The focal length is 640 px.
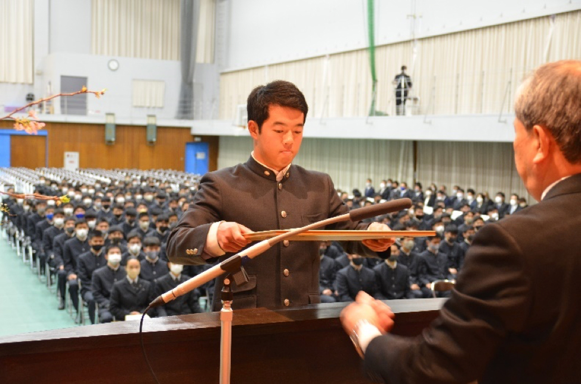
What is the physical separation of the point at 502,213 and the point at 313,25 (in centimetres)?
1342

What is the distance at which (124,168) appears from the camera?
2945 cm

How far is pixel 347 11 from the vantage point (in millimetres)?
22719

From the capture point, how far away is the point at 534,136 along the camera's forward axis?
3.86 feet

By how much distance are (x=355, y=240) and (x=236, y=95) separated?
2870 cm

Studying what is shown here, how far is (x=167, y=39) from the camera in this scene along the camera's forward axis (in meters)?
31.9

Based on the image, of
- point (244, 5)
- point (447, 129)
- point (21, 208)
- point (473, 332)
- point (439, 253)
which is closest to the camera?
point (473, 332)

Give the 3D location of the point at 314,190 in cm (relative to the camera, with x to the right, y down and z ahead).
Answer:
(9, -1, 229)

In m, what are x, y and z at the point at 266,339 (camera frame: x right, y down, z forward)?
(-0.06, 0.40, 1.74)

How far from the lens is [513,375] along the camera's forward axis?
3.89 feet

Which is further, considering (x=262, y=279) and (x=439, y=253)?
(x=439, y=253)

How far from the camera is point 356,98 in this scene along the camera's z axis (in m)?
22.2

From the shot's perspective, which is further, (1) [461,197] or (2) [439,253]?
(1) [461,197]

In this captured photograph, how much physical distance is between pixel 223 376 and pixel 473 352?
58 cm

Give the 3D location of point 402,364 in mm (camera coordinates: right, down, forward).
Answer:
(212, 326, 1215)

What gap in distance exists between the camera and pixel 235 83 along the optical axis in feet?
98.9

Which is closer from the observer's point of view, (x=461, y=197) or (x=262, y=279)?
(x=262, y=279)

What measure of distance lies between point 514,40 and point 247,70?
14.8 metres

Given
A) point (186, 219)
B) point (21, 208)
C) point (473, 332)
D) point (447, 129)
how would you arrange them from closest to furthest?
point (473, 332), point (186, 219), point (21, 208), point (447, 129)

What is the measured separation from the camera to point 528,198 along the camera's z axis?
16219 millimetres

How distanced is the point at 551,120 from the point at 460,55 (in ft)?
59.0

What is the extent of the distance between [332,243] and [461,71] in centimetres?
1016

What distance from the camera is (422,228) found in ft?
38.0
